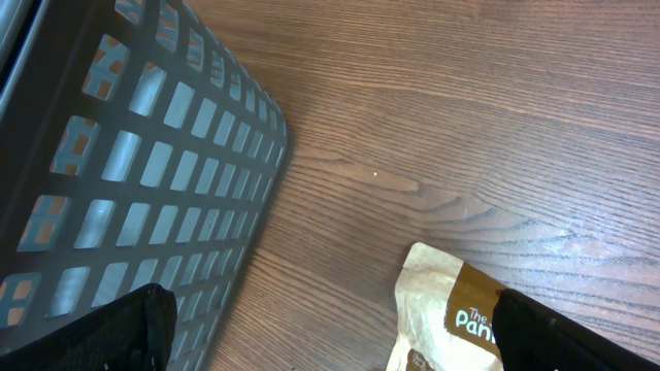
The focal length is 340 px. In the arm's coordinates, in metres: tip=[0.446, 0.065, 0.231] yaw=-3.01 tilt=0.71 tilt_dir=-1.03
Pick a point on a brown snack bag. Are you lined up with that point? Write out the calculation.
Brown snack bag: at (446, 293)
Where the gripper would land if it went straight down: (406, 266)
Gap right in the image ≈ 0.032 m
Gap up in the image ≈ -0.018 m
Image right, in the arm's axes = (cos(yaw), sin(yaw)) = (cos(-3.01), sin(-3.01)) = (-0.991, -0.131)
Image up, in the arm's axes = (-sin(yaw), cos(yaw)) = (0.131, -0.991)
Move = gap right × image right + gap up × image up = 0.032 × (-0.991, -0.131) + (-0.018) × (0.131, -0.991) = (-0.034, 0.014) m
Goal = tip + move = (0.446, 0.065) + (-0.034, 0.014) = (0.412, 0.079) m
Length of the move = √((-0.034)² + 0.014²) = 0.037 m
Lined up (within 0.02 m)? 0.037 ≥ 0.02, so no
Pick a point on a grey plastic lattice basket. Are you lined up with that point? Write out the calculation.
Grey plastic lattice basket: at (145, 138)
Where the gripper would land if it went straight down: (406, 266)
Gap right in the image ≈ -0.114 m
Gap up in the image ≈ 0.073 m
Image right, in the arm's axes = (cos(yaw), sin(yaw)) = (cos(-3.01), sin(-3.01)) = (-0.991, -0.131)
Image up, in the arm's axes = (-sin(yaw), cos(yaw)) = (0.131, -0.991)
Move = gap right × image right + gap up × image up = -0.114 × (-0.991, -0.131) + 0.073 × (0.131, -0.991) = (0.123, -0.057) m
Goal = tip + move = (0.446, 0.065) + (0.123, -0.057) = (0.569, 0.008) m
Length of the move = √(0.123² + (-0.057)²) = 0.136 m
Lined up (within 0.02 m)? 0.136 ≥ 0.02, so no
